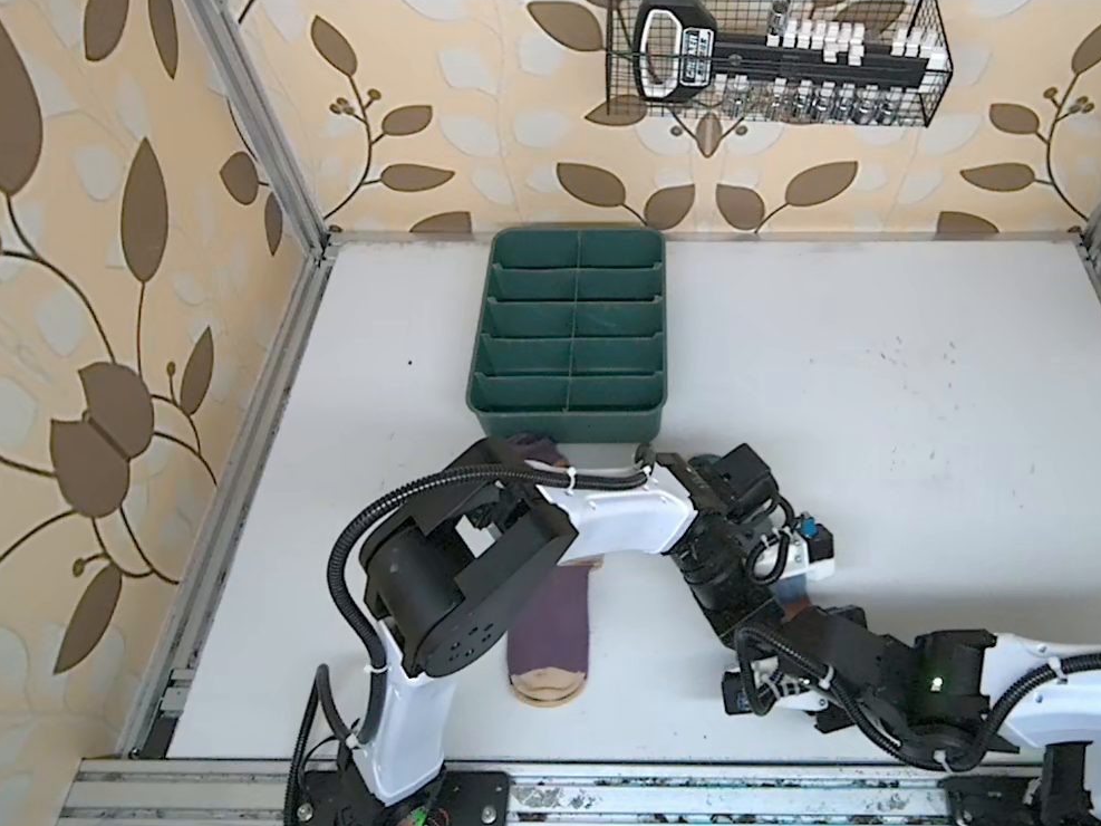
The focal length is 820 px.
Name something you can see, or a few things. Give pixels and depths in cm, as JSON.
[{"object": "black socket set tool", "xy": [681, 54], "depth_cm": 85.2}]
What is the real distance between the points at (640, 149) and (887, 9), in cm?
36.5
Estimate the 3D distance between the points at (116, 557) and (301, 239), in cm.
54.5
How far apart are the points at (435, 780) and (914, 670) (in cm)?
39.0
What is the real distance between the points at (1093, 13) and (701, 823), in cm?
98.6
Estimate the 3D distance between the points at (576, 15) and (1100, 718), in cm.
85.8
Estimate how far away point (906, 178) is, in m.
1.181
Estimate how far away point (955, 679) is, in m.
0.598
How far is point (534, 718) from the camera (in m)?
0.823
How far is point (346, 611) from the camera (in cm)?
50.6
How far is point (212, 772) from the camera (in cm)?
78.4
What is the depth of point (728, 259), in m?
1.237
